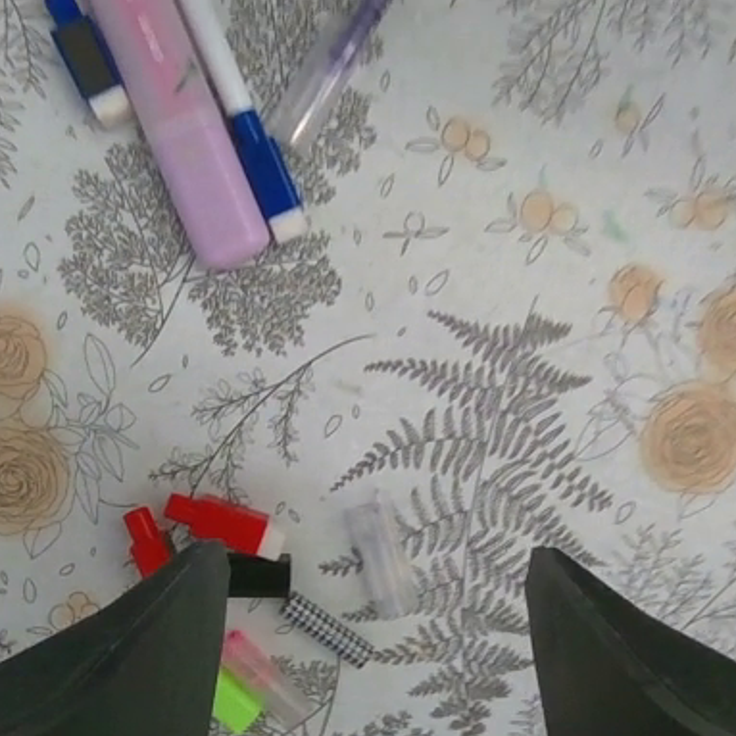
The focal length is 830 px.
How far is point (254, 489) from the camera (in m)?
0.284
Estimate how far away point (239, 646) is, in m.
0.283
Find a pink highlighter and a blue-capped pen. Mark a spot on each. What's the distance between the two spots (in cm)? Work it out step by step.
Pink highlighter: at (135, 37), depth ≈ 24.5 cm
Blue-capped pen: at (254, 147), depth ≈ 25.5 cm
Offset across the image ≈ 4.5 cm
Depth offset = 25.5 - 24.5 = 1.0 cm
Distance = sqrt(offset across the image^2 + depth offset^2) = sqrt(4.5^2 + 1.0^2) = 4.6 cm
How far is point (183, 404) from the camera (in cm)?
27.8
